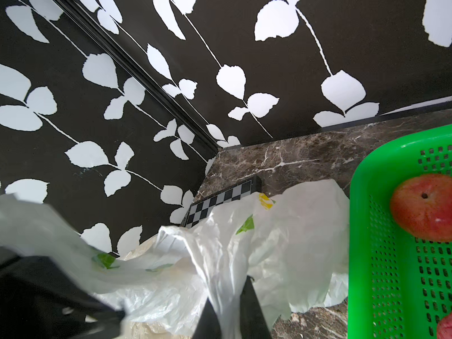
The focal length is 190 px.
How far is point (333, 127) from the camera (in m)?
0.466
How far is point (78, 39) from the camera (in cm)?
56.7
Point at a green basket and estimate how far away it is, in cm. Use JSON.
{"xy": [415, 278], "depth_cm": 22.9}
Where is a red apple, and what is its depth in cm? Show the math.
Location: (435, 208)
Edges: (435, 174), (435, 241)
Size in pixels = 241 − 174 = 67 px
Real size ≈ 7.0 cm
Depth = focal length × real size ÷ size in pixels = 190 × 7.0 ÷ 67 = 19.9 cm
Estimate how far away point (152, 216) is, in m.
0.696
